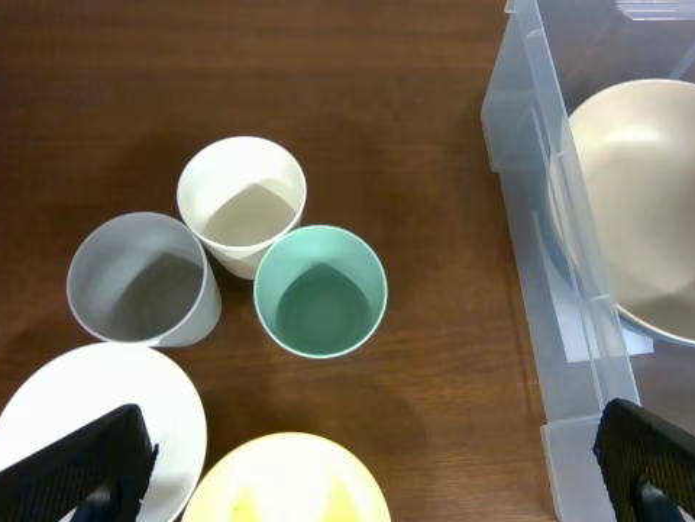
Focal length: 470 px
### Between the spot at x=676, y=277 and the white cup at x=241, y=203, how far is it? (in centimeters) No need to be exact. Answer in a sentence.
The white cup at x=241, y=203 and the spot at x=676, y=277 are 34 cm apart.

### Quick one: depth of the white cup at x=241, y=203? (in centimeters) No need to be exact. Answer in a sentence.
The estimated depth of the white cup at x=241, y=203 from the camera is 35 cm.

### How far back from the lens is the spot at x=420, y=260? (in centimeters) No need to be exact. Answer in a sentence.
Along the camera's viewing axis, the spot at x=420, y=260 is 37 cm out.

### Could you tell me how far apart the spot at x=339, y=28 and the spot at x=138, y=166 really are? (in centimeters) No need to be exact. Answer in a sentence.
A string stretched from the spot at x=339, y=28 to the spot at x=138, y=166 would measure 22 cm.

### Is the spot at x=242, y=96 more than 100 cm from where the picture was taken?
No.

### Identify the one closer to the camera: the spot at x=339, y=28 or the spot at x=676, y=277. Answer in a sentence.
The spot at x=339, y=28 and the spot at x=676, y=277 differ in depth, and the closer of them is the spot at x=676, y=277.

